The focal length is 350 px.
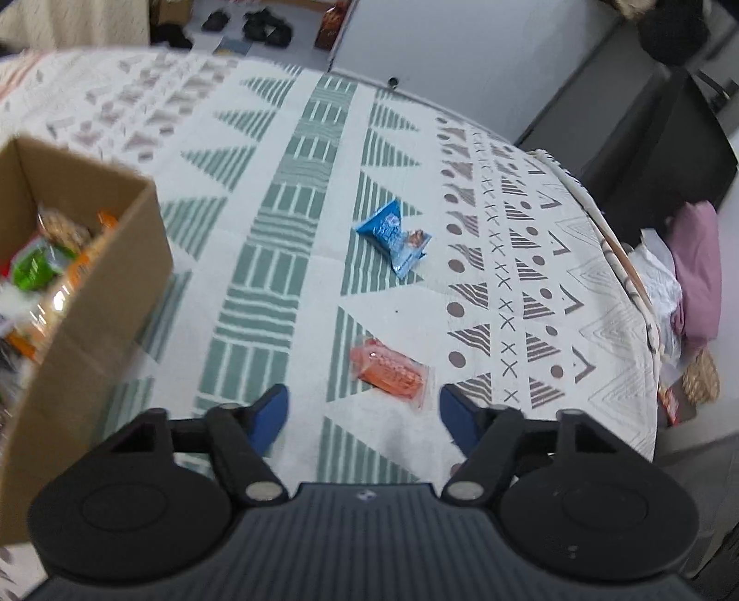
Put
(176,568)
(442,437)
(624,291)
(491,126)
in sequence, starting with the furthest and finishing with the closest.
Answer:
(491,126), (624,291), (442,437), (176,568)

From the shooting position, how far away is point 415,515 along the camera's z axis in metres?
0.05

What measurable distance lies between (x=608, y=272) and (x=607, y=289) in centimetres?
3.4

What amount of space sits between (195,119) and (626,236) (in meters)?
0.69

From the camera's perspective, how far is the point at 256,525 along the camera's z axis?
0.161 ft

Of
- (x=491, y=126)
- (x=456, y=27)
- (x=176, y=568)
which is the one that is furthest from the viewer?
(x=491, y=126)

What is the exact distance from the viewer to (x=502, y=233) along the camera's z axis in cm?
37.1

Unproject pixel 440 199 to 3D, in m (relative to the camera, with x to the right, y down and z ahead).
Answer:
(0.083, -0.118, 0.357)

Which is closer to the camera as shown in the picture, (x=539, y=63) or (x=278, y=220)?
(x=278, y=220)

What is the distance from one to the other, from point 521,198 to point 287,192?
1.024ft

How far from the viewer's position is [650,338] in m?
0.34

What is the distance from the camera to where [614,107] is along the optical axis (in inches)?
32.25

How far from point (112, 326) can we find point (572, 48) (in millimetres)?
1645

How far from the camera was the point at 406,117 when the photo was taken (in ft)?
1.38

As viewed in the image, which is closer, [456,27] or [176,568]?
[176,568]

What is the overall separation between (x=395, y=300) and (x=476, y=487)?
221 millimetres

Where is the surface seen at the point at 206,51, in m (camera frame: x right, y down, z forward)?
(-0.712, -1.148, 1.096)

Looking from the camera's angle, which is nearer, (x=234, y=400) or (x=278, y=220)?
(x=234, y=400)

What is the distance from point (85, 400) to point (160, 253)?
3.71 inches

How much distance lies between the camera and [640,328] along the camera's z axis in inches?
13.22

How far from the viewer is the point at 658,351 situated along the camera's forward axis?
0.34 metres

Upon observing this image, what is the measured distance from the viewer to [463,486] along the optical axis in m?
0.06

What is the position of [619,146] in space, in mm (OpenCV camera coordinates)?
(458, -291, 440)
